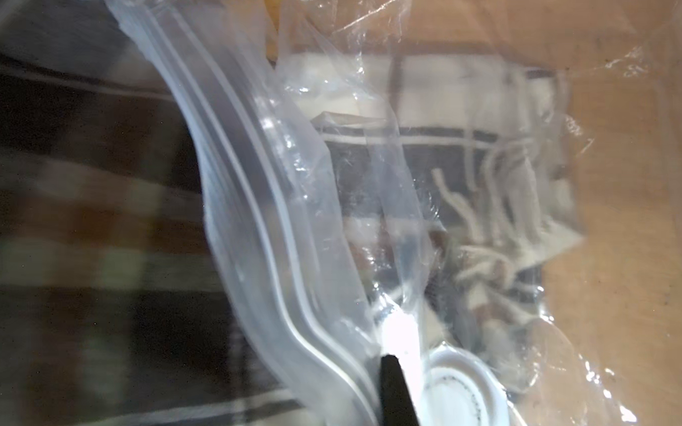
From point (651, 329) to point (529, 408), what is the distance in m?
0.079

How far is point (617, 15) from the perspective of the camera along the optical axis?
20.0 centimetres

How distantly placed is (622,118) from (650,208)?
54 mm

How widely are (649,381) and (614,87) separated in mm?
161

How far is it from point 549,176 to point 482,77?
0.255ft

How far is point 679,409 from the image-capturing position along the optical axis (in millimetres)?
174

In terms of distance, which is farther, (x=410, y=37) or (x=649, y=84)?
(x=410, y=37)

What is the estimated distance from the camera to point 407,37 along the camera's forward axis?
0.253m

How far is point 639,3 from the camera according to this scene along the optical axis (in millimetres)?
195

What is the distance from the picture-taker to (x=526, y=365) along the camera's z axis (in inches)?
7.96

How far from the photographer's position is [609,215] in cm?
19.3

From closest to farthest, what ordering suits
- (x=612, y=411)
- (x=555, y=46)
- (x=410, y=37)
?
(x=612, y=411)
(x=555, y=46)
(x=410, y=37)

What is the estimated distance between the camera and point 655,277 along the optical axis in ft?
0.598

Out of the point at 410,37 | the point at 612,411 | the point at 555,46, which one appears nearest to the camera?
the point at 612,411

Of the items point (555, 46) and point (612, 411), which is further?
point (555, 46)

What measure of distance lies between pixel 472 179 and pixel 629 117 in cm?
10.1

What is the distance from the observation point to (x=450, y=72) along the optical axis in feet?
0.764

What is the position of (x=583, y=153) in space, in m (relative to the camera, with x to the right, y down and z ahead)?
(0.154, -0.035, 0.201)

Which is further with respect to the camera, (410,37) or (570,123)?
(410,37)

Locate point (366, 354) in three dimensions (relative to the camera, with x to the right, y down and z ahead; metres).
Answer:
(0.007, 0.033, 0.087)

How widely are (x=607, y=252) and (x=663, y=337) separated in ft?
0.157

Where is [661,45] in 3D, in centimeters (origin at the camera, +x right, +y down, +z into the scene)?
(19.9, -9.7, 18.9)

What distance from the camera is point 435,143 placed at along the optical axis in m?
0.223
